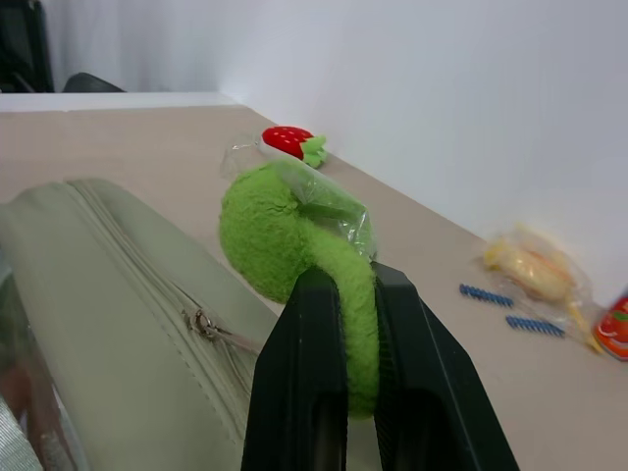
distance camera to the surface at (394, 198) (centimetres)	65.6
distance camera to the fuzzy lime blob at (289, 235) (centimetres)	9.4
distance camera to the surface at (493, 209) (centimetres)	56.8
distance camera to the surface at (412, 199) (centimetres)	66.5
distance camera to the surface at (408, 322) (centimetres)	6.7
